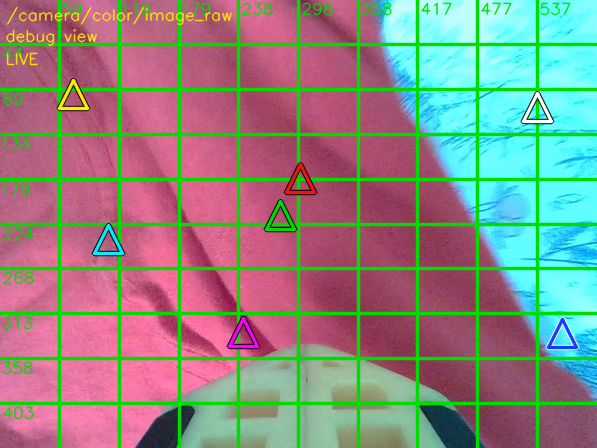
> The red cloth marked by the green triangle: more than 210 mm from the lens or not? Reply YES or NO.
NO.
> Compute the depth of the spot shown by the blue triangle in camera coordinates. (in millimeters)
137 mm.
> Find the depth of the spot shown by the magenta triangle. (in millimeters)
137 mm.
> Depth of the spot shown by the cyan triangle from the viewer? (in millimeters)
142 mm.
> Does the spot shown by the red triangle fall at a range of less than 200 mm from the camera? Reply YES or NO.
YES.
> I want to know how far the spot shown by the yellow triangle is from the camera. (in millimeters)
144 mm.
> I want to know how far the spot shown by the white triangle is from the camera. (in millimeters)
138 mm.
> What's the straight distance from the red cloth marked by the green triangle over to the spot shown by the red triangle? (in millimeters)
15 mm.
